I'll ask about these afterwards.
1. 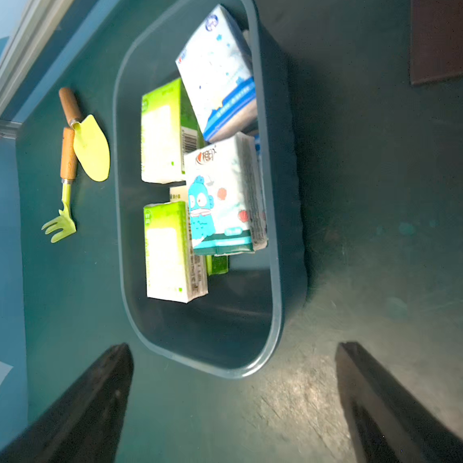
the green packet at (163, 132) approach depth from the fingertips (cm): 18
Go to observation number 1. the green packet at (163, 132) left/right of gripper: left
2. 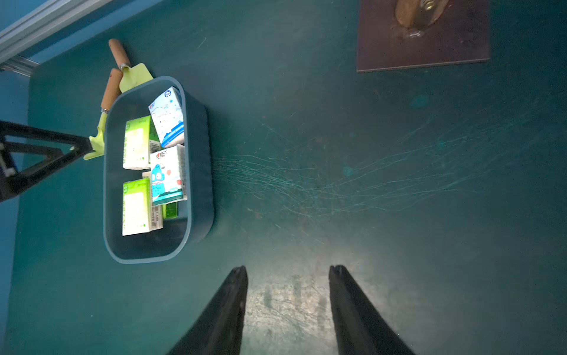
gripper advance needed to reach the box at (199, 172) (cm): 19
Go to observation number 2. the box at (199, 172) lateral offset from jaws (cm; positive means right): -12
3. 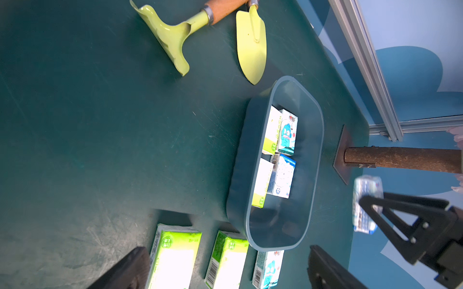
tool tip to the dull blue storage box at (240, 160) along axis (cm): 15
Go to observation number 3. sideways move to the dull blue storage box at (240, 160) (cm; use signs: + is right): +2
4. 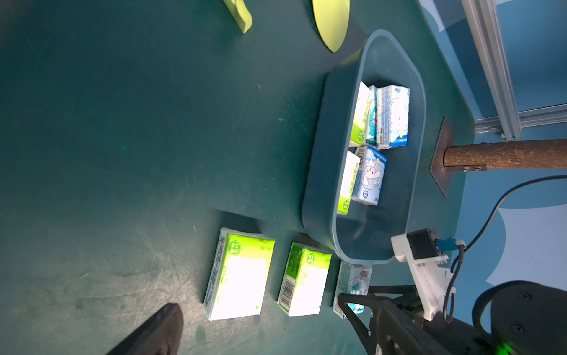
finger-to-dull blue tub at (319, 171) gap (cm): 15
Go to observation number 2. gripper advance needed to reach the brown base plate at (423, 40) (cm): 23
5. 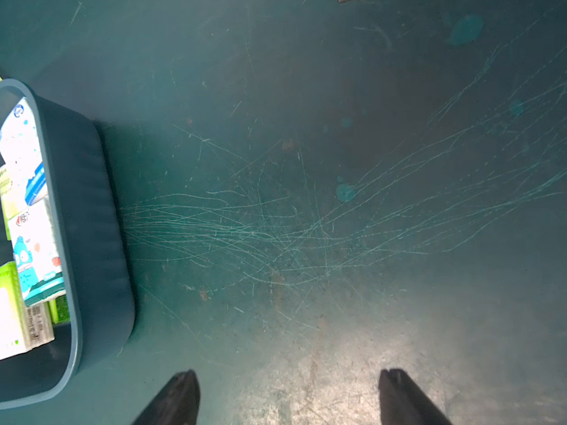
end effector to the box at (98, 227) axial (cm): 17
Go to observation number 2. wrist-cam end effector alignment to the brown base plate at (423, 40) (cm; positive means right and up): [+17, +11]
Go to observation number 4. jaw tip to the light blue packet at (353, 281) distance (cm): 23
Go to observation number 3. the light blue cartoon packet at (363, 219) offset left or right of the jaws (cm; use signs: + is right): +19
